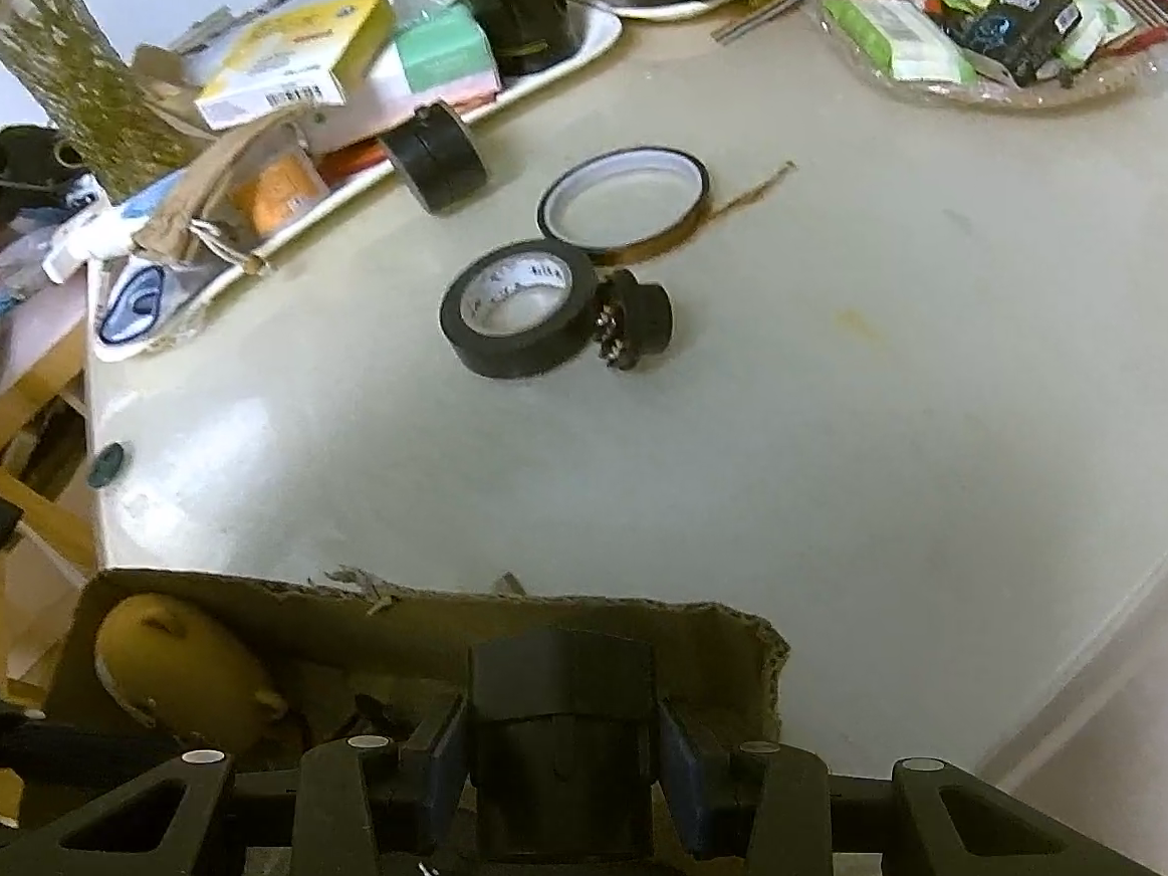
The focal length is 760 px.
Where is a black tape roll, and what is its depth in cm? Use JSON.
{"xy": [520, 309], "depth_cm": 34.4}
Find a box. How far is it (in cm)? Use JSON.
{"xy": [313, 51], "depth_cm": 38.1}
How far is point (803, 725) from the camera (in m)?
0.223
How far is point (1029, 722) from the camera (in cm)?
20.0
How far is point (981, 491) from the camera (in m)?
0.240
